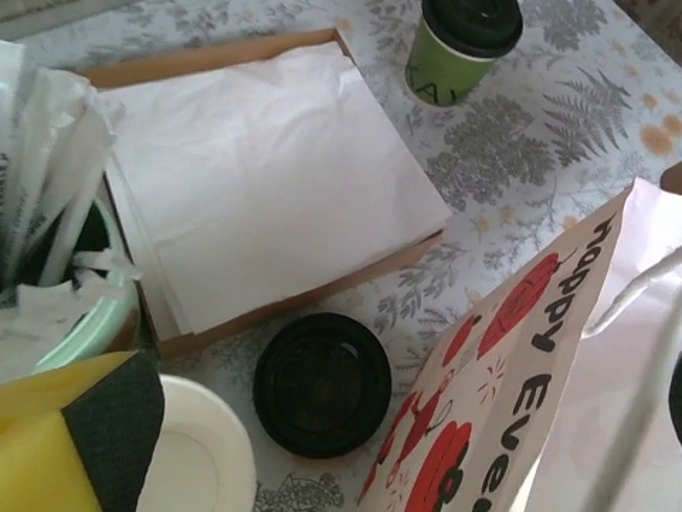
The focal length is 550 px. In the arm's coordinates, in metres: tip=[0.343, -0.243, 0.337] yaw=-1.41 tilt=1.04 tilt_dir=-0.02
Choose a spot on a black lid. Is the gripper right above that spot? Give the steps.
Black lid: at (322, 375)
Where the gripper would land: (271, 484)
Gap right in the picture ≈ 0.025 m
Gap up in the picture ≈ 0.064 m
Picture right, in the arm's axes = (cos(yaw), sin(yaw)) = (cos(-1.41), sin(-1.41)) = (0.160, -0.987)
Picture up, in the arm's axes = (-sin(yaw), cos(yaw)) = (0.987, 0.160)
Move = gap right × picture right + gap up × picture up = 0.025 × (0.160, -0.987) + 0.064 × (0.987, 0.160) = (0.067, -0.014) m
Target = tip + move = (0.343, -0.243) + (0.067, -0.014) = (0.410, -0.257) m
Length of the move = √(0.067² + (-0.014)²) = 0.068 m
Lined up (within 0.02 m)? 0.068 ≥ 0.02, so no
